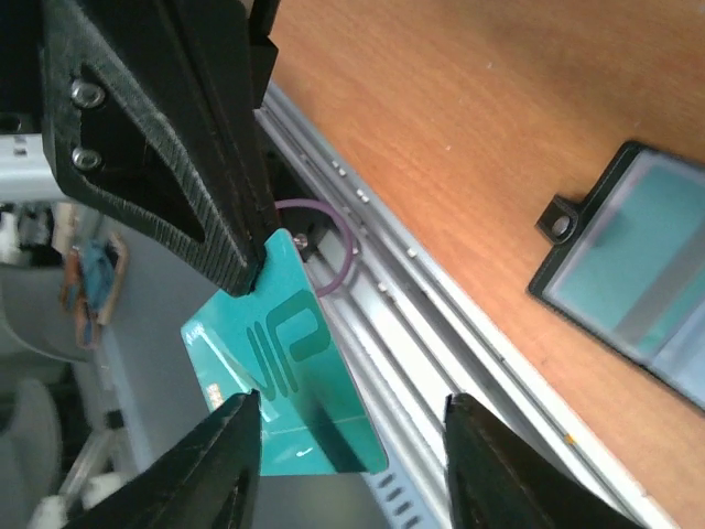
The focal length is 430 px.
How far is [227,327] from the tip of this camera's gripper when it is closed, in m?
0.05

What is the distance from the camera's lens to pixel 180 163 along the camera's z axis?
97 mm

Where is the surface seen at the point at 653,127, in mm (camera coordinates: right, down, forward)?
(164, -72, 231)

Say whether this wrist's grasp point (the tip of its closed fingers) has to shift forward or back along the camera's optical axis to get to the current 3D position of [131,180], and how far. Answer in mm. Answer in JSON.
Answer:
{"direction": "forward", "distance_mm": 31}

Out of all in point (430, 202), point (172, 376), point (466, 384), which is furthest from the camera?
point (172, 376)

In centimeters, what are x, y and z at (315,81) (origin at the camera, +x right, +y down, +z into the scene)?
(-3.3, -17.4, 41.8)

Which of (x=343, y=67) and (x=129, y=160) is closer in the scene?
(x=129, y=160)

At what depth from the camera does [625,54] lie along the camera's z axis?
0.792 ft

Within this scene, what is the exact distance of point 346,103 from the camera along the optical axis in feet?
1.27

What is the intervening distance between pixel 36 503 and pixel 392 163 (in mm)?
1315

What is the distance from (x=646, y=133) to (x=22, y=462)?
1577 millimetres

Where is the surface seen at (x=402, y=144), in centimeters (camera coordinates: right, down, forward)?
(4.2, -9.2, 34.4)

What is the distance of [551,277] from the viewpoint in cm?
25.6

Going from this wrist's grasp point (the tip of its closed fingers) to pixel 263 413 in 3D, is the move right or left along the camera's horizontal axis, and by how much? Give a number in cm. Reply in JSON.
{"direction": "left", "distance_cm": 2.4}

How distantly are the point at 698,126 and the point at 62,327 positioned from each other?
96.6cm

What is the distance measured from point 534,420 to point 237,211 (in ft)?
0.82

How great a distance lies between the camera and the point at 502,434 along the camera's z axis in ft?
0.23

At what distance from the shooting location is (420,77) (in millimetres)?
335

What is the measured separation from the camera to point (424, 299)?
32.9 centimetres

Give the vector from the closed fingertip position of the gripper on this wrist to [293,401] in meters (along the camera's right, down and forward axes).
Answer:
(-0.014, 0.000, 0.008)

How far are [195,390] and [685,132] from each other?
1.734 ft

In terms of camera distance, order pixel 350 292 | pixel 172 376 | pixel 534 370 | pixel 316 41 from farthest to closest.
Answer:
pixel 172 376
pixel 316 41
pixel 350 292
pixel 534 370

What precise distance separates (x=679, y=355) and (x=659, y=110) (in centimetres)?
12.8

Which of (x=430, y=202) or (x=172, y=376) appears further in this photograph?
(x=172, y=376)

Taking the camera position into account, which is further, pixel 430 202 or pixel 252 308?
pixel 430 202

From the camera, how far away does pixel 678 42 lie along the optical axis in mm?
226

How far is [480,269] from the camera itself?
11.58 inches
